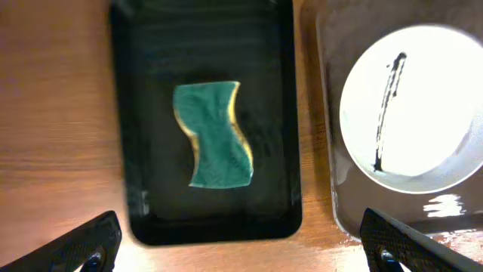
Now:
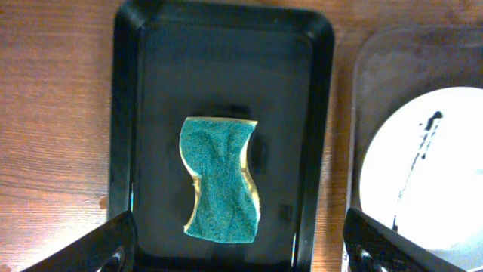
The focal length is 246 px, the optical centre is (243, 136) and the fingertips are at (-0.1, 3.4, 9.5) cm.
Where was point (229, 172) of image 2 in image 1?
[220, 127]
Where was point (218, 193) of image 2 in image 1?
[213, 147]
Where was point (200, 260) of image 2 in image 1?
[206, 208]
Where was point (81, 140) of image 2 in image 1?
[93, 122]
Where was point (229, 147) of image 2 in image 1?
[217, 105]
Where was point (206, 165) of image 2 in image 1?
[200, 123]
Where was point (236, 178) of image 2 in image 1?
[227, 131]
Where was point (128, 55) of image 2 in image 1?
[122, 41]
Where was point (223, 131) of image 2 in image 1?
[209, 91]
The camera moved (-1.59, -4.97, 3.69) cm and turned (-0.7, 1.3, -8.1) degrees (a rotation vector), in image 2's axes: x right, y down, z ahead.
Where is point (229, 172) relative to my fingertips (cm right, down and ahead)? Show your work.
Same point in image 1: (220, 127)
Lens distortion: small
With the camera's turn undone = (220, 127) rotated by (0.7, -1.3, 8.1) degrees = (216, 120)
Shift in y = 120 − 172 = -52 px
Pixels from centre = 120 − 136 = -16 px
Depth = (focal length × move down − pixels from centre × move ahead) / shift = (246 × (-4.97) − (-16) × 3.69) / (-52) = (-1222.62 − (-59.04)) / (-52) = -1163.58 / (-52) = 22.4 cm
Right of the camera = (x − centre x) × depth / focal length = (229 − 243) × 22.4 / 246 = -1.3 cm
Down from the camera = (y − centre y) × depth / focal length = (172 − 136) × 22.4 / 246 = 3.3 cm
Offset = (right, down, depth) − fingertips = (-1.3, 3.3, 22.4) − (-0.1, 3.4, 9.5) = (-1.2, -0.1, 12.9) cm
If I closed now, would that point be between the fingertips? no
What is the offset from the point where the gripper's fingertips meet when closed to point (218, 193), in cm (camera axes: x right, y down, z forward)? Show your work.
Same point in image 1: (213, 147)
Lens distortion: small
With the camera's turn undone = (213, 147) rotated by (0.7, -1.3, 8.1) degrees = (206, 139)
Shift in y = 139 − 193 = -54 px
Pixels from centre = 139 − 136 = 3 px
Depth = (focal length × move down − pixels from centre × move ahead) / shift = (246 × (-4.97) − 3 × 3.69) / (-54) = (-1222.62 − 11.07) / (-54) = -1233.69 / (-54) = 22.8 cm
Right of the camera = (x − centre x) × depth / focal length = (218 − 243) × 22.8 / 246 = -2.3 cm
Down from the camera = (y − centre y) × depth / focal length = (193 − 136) × 22.8 / 246 = 5.3 cm
Offset = (right, down, depth) − fingertips = (-2.3, 5.3, 22.8) − (-0.1, 3.4, 9.5) = (-2.2, 1.9, 13.3) cm
If I closed now, would that point be between the fingertips? no
